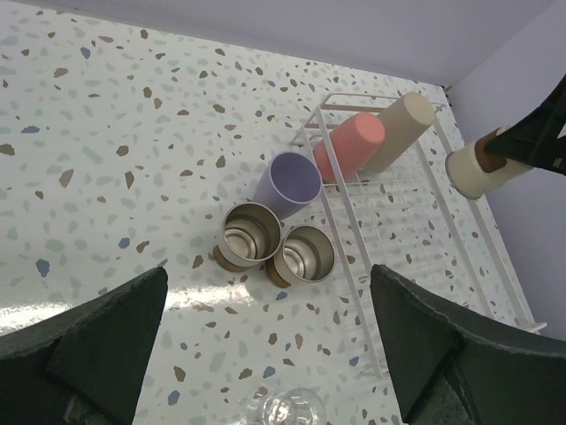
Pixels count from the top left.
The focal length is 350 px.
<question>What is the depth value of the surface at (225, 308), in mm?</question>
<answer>458mm or so.</answer>
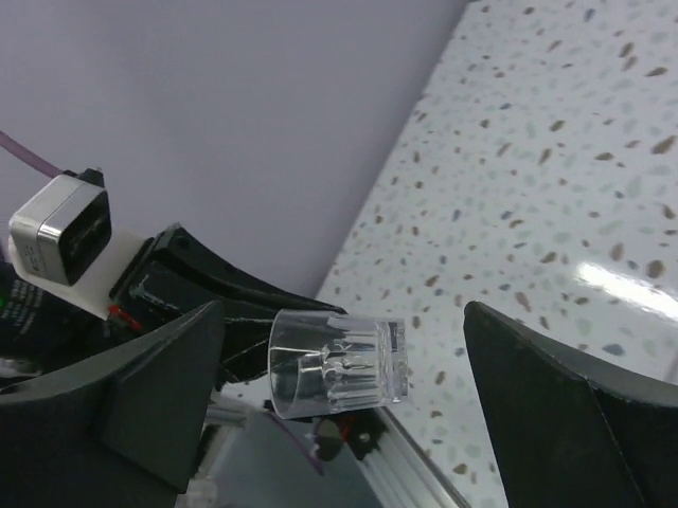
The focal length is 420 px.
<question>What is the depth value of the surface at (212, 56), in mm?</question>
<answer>679mm or so.</answer>
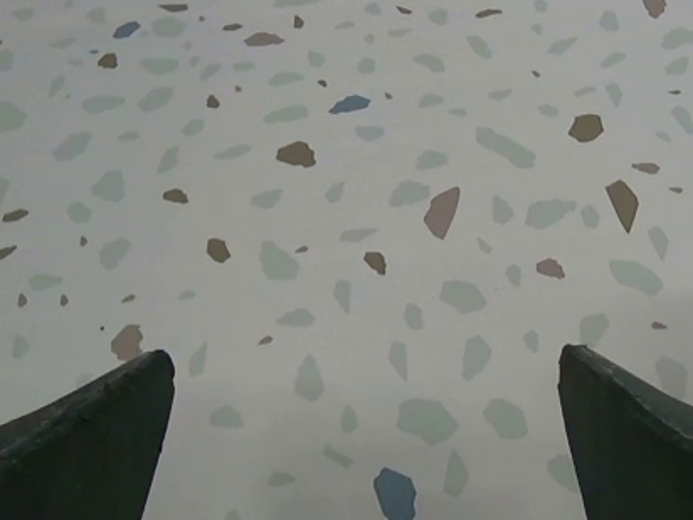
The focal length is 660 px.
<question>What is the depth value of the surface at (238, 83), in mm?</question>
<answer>332mm or so.</answer>
